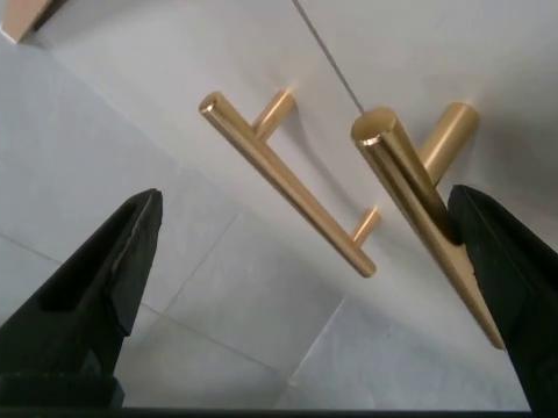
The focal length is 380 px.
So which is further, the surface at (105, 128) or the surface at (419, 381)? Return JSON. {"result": "surface at (419, 381)"}
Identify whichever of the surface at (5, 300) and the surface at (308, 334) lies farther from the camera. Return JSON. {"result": "surface at (308, 334)"}
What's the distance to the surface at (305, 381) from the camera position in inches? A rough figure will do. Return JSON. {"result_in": 34}
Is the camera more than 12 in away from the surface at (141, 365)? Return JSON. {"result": true}
